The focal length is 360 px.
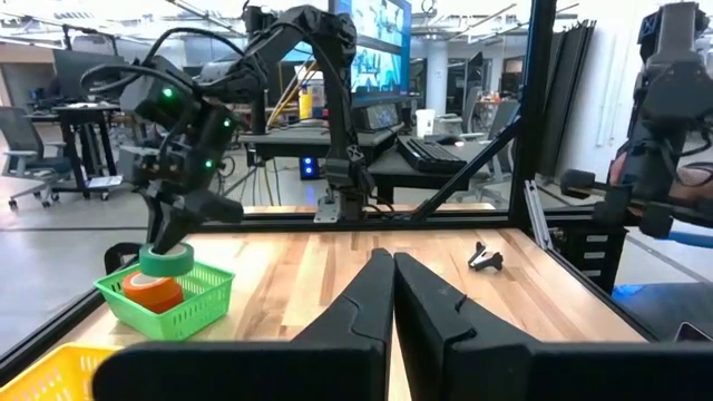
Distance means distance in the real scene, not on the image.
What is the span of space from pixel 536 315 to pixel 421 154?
59.1 cm

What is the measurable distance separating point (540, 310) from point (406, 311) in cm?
48.7

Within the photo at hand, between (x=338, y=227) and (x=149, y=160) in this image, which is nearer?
(x=149, y=160)

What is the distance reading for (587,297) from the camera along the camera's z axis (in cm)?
51.6

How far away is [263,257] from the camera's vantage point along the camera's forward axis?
645 millimetres

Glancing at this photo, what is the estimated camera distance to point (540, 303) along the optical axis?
50.6 centimetres

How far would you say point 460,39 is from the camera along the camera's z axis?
4.077 metres

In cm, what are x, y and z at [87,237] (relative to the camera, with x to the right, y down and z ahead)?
(-206.5, 25.9, 270.7)

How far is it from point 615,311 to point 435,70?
13.042ft

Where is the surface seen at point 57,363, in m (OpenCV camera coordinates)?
(-0.287, 0.152, 0.339)

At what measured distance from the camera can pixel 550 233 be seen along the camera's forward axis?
0.759 m

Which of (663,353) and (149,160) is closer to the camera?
(663,353)

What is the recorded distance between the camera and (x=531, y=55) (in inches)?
25.68

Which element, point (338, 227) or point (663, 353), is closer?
point (663, 353)

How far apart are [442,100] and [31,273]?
390.1 centimetres

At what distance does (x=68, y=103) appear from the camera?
3.384m

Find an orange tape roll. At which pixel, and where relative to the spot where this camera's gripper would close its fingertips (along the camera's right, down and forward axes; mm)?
(155, 289), offset (-271, 90, 347)

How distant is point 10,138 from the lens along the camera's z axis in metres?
3.246
